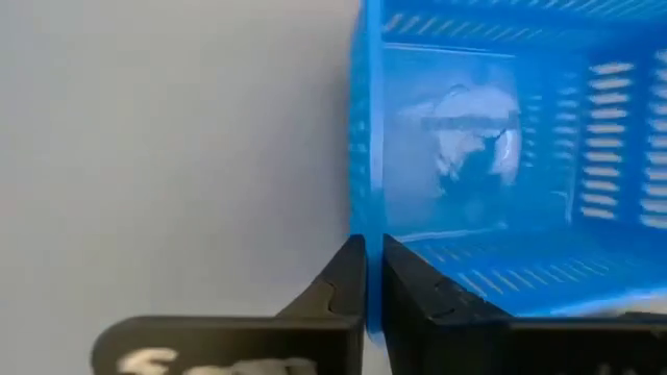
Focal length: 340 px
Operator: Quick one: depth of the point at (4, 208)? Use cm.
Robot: 12.9 cm
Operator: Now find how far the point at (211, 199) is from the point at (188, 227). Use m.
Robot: 0.016 m
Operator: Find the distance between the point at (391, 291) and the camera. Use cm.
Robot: 8.1 cm
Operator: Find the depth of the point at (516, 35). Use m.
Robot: 0.164 m
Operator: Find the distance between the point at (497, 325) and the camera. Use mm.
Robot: 39 mm
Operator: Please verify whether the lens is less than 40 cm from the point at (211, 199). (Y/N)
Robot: Y
